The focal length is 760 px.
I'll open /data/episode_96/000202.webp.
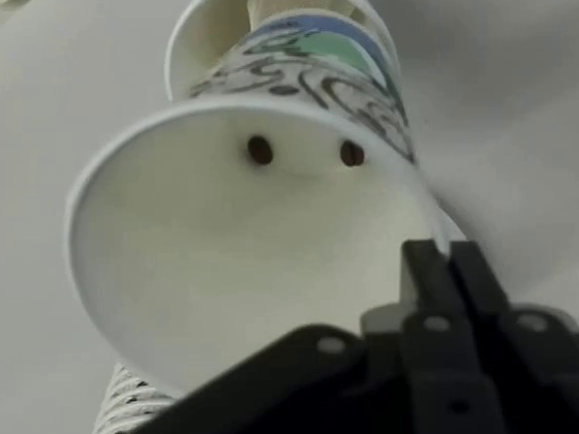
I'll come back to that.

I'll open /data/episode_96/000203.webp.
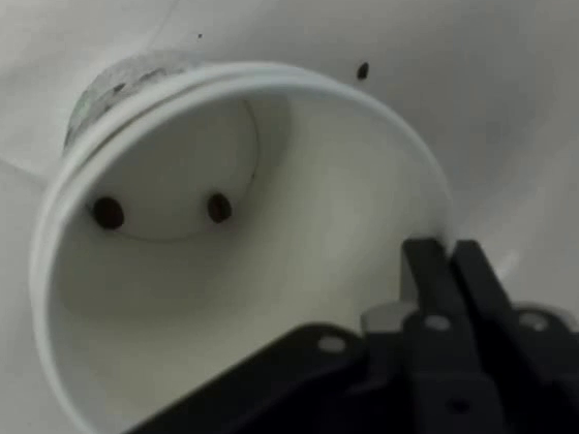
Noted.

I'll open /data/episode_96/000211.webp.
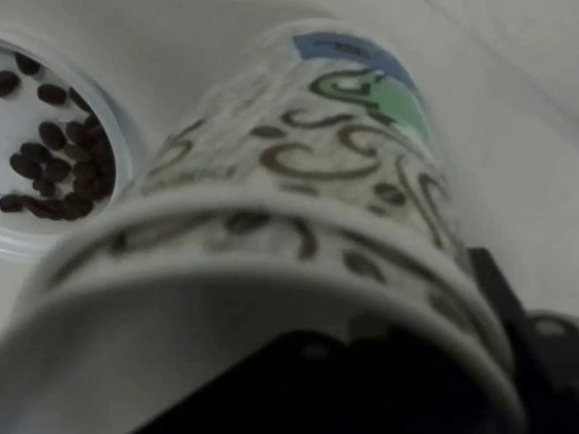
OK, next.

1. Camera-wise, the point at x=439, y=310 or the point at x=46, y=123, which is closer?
the point at x=439, y=310
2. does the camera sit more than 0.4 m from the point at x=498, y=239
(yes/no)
no
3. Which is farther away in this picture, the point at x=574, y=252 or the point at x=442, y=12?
the point at x=574, y=252
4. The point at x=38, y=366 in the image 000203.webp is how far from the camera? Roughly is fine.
0.28 m
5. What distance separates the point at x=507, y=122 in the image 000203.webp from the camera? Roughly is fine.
0.31 m
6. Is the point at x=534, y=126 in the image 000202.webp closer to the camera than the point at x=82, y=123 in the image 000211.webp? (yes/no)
no
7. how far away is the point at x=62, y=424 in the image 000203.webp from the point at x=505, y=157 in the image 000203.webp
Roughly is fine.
0.21 m
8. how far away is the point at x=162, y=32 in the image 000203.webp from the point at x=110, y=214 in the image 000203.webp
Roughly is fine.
0.06 m
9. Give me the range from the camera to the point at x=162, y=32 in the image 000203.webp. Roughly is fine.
0.25 m
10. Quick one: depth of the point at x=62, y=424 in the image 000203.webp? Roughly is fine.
0.29 m
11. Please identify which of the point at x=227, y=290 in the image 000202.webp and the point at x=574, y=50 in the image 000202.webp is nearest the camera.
the point at x=227, y=290 in the image 000202.webp
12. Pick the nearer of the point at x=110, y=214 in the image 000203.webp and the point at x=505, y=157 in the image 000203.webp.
the point at x=110, y=214 in the image 000203.webp
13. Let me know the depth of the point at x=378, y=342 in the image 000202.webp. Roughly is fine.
0.13 m
